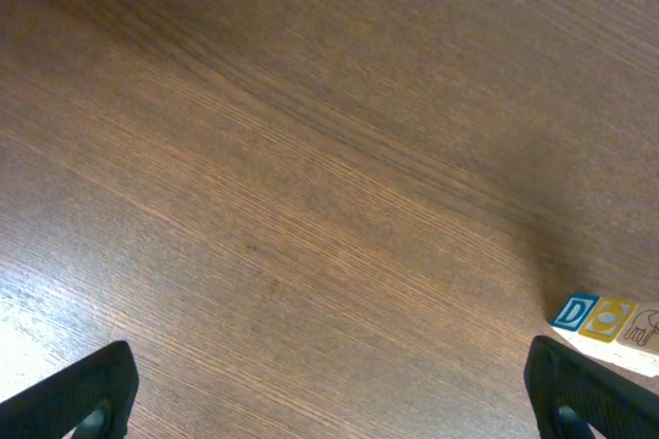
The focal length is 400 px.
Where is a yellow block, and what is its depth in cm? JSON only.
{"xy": [614, 310], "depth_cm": 23.7}
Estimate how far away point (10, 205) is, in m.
0.271
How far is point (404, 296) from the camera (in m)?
0.278
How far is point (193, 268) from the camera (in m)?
0.273
